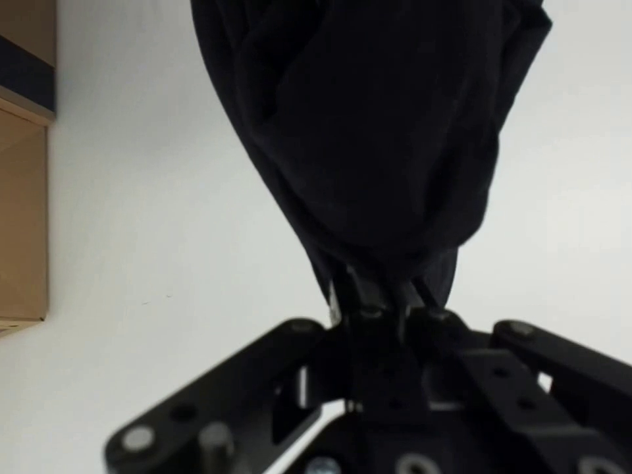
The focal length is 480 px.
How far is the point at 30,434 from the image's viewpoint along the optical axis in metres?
1.086

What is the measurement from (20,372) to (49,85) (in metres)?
0.740

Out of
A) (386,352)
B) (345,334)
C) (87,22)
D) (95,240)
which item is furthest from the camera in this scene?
(87,22)

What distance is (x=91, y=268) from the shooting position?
108.4 centimetres

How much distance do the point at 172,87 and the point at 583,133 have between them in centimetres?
82.6

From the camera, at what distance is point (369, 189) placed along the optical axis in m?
0.155

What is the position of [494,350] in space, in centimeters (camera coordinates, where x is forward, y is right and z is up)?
(11.1, 4.0, -2.5)

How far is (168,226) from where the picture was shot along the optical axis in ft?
3.330

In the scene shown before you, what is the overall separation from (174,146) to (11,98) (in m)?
0.464

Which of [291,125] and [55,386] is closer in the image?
[291,125]

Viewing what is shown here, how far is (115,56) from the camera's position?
1191 mm

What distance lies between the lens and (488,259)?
74.3 cm

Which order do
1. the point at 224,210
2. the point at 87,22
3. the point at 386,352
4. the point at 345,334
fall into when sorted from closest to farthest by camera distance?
the point at 386,352 → the point at 345,334 → the point at 224,210 → the point at 87,22

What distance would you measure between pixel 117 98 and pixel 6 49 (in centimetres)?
31.3

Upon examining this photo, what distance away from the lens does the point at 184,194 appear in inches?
39.94

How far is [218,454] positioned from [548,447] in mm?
54

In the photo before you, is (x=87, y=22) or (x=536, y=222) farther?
(x=87, y=22)

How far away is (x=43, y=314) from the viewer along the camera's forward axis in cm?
109.6

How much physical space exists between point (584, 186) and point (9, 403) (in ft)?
4.226

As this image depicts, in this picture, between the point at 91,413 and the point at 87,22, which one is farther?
the point at 87,22

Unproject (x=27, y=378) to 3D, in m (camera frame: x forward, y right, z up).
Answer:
(1.113, -0.688, -0.339)

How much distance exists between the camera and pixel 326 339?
120 millimetres

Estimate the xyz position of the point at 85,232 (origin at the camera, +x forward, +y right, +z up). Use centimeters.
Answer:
(111.4, -54.6, 1.0)
